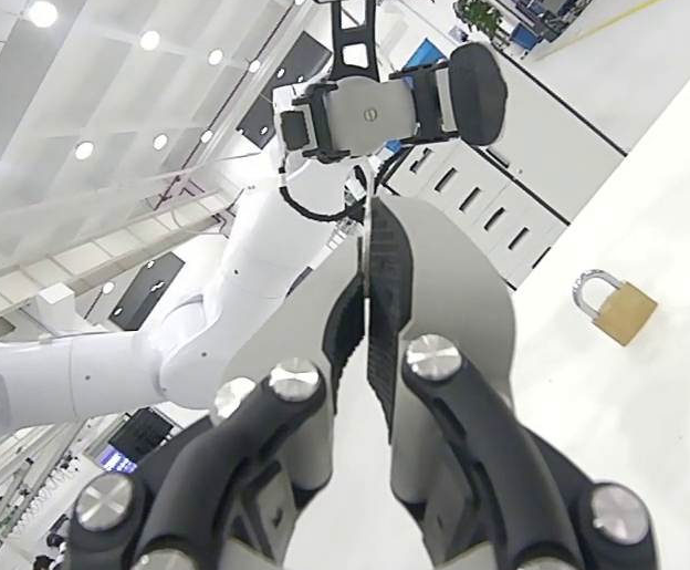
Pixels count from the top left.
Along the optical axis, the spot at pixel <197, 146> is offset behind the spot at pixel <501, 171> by 464 cm.
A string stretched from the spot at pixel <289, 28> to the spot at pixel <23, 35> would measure 325 cm.
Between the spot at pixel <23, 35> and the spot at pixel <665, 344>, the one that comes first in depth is the spot at pixel <665, 344>.
